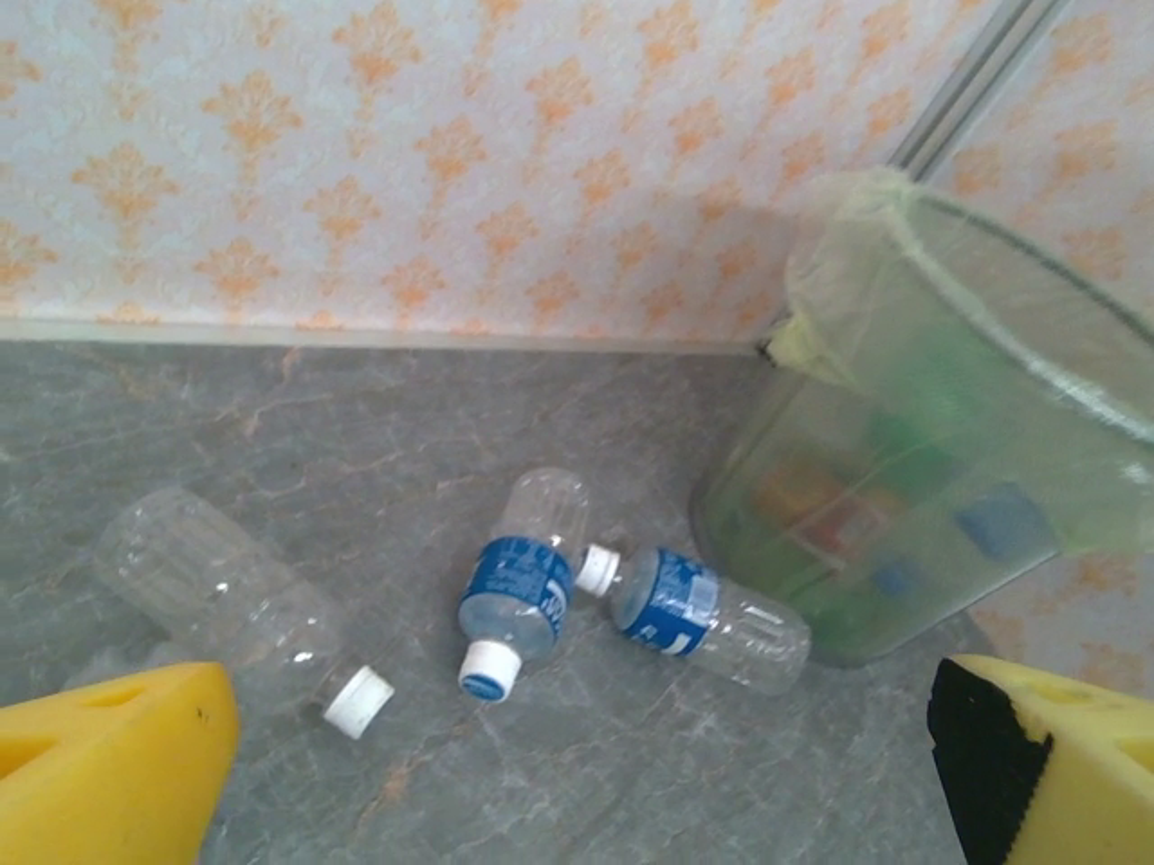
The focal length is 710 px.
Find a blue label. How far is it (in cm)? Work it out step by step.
Location: (671, 622)
Edges: (657, 648), (695, 560)
Size in the image = √((695 - 657)² + (648 - 560)²) = 96 px
True size ≈ 6.2 cm
Depth = focal length · true size / size in the image = 710 · 6.2 / 96 = 45.9 cm
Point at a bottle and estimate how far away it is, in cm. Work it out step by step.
Location: (174, 557)
Edges: (124, 514), (371, 718)
Size in the image = √((371 - 124)² + (718 - 514)²) = 320 px
True size ≈ 15.9 cm
Depth = focal length · true size / size in the image = 710 · 15.9 / 320 = 35.3 cm
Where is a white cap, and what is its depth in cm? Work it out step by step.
Location: (366, 692)
Edges: (338, 727), (378, 677)
Size in the image = √((378 - 338)² + (727 - 677)²) = 64 px
True size ≈ 3.0 cm
Depth = focal length · true size / size in the image = 710 · 3.0 / 64 = 33.3 cm
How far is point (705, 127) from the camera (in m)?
0.627
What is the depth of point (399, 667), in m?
0.412
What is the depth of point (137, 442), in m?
0.447
